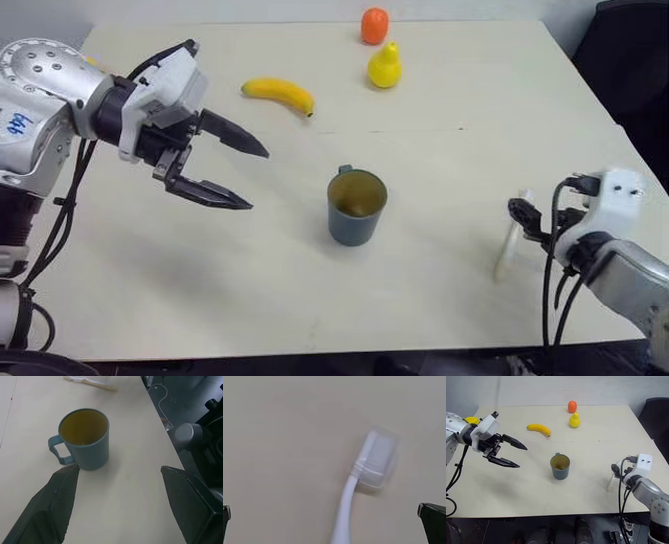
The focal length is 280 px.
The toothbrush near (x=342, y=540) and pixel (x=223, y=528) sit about 5.7 centimeters from each other.
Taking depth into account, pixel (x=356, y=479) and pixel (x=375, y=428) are 4.2 centimeters apart.
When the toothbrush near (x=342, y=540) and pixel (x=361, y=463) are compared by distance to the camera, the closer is the toothbrush near (x=342, y=540).
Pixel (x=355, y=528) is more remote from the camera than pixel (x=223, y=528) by 4.7 centimeters.
